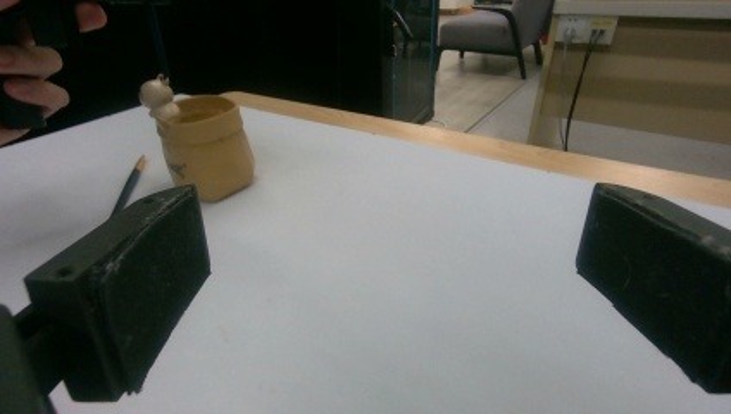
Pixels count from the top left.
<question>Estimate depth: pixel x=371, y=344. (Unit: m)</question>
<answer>Roughly 0.211 m from the viewpoint.</answer>
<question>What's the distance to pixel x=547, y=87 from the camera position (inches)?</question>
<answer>Somewhere near 55.8 in.</answer>
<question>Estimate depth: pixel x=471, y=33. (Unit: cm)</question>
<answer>Pixel x=471, y=33 sits about 311.4 cm away.</answer>
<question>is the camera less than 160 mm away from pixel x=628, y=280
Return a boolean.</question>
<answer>true</answer>
